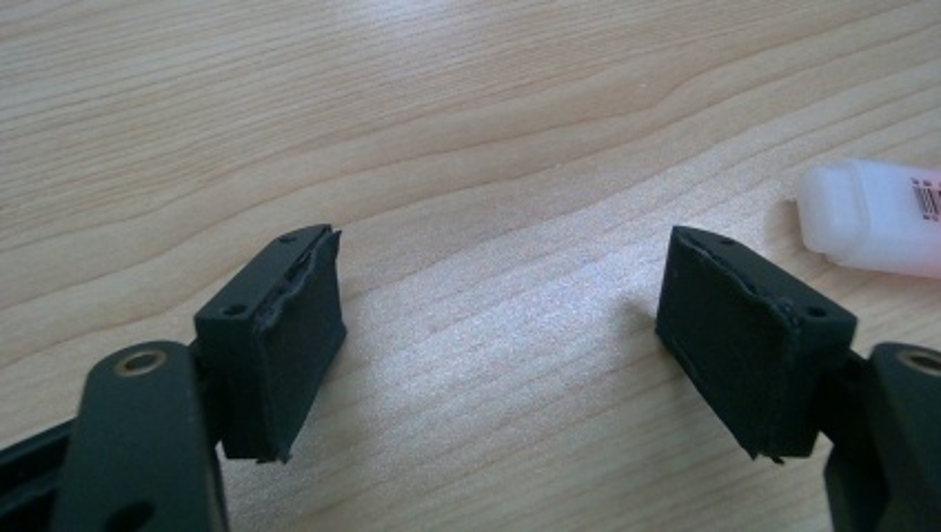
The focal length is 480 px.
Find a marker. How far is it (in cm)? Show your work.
Location: (877, 218)
Edge pixels: (868, 160), (868, 269)
Size in the image = 269 - 160 = 109 px
Physical size ~ 2.5 cm
Depth = focal length * physical size / size in the image = 480 * 2.5 / 109 = 11.0 cm
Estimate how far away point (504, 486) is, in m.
0.09
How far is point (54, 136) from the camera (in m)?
0.13
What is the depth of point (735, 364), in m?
0.07
